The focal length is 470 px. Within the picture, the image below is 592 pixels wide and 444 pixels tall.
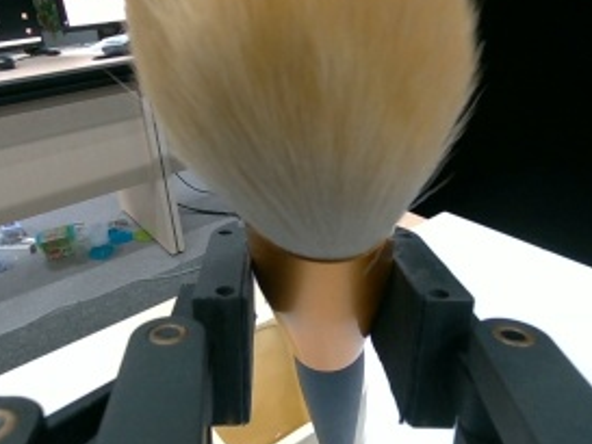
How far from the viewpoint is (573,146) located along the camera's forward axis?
0.846m

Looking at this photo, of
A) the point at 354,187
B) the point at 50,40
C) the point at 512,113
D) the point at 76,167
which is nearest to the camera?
the point at 354,187

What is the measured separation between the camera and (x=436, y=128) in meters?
0.066

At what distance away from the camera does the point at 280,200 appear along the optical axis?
0.230 ft

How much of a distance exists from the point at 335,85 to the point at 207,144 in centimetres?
1.9

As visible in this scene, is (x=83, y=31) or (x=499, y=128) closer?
(x=499, y=128)

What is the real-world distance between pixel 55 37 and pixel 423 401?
187.5 centimetres

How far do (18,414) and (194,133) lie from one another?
0.136 feet

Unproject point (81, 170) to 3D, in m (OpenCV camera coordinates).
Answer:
(-0.686, -0.166, 1.469)

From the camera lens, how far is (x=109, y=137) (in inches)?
58.37

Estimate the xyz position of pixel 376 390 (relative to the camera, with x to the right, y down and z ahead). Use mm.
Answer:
(61, 131, 365)

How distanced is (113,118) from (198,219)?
0.697m

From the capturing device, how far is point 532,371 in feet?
0.206

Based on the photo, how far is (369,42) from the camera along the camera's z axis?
0.184 feet

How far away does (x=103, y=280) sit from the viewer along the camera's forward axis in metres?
1.682

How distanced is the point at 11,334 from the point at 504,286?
1484 mm

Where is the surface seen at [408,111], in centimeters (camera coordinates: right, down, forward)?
(1.5, -1.4, 6.3)

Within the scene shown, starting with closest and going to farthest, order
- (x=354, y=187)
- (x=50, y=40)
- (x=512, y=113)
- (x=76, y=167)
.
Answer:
1. (x=354, y=187)
2. (x=512, y=113)
3. (x=76, y=167)
4. (x=50, y=40)

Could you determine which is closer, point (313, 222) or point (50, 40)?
point (313, 222)

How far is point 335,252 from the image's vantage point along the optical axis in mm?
78

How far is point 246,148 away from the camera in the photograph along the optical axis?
0.210ft

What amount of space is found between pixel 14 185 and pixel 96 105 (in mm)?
343
